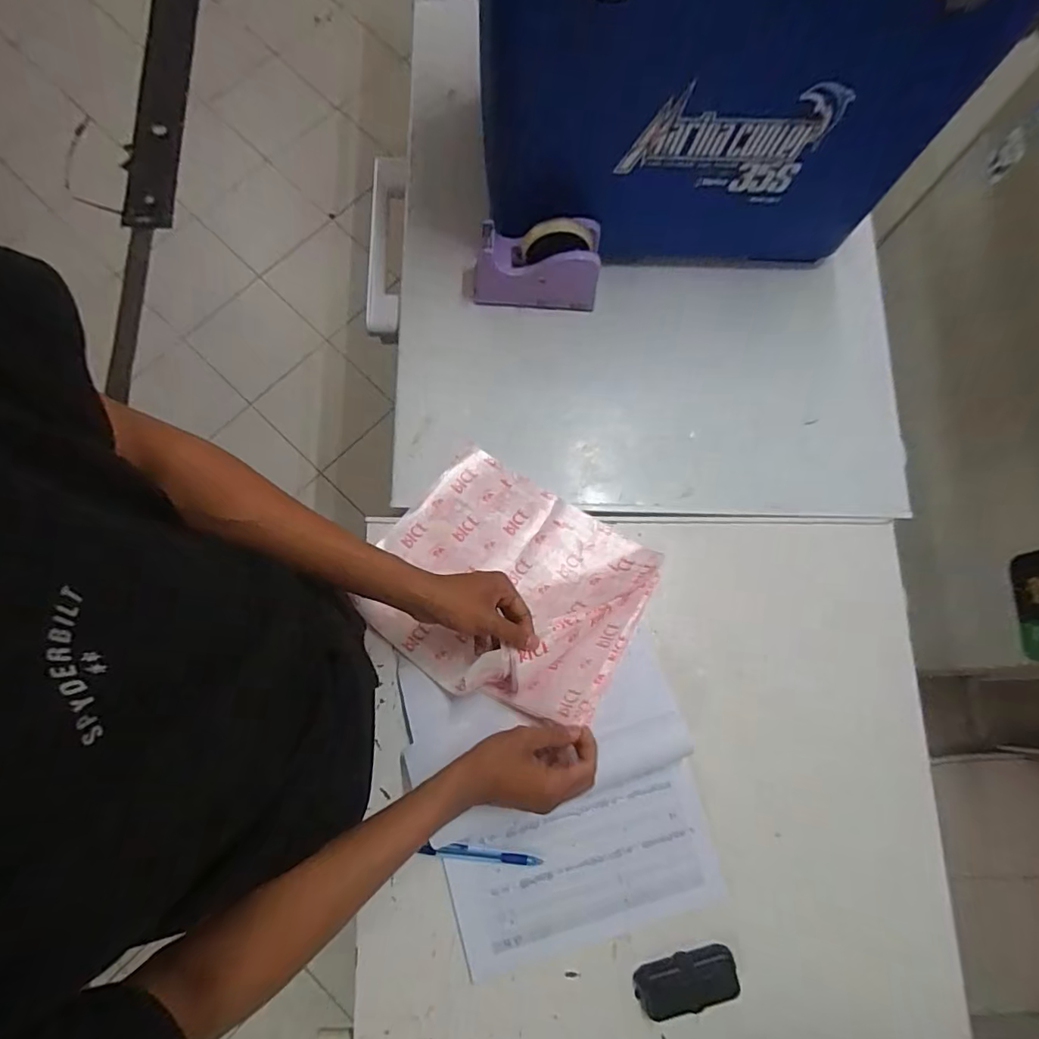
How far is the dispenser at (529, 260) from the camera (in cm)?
68.2
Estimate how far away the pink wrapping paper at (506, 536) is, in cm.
62.0
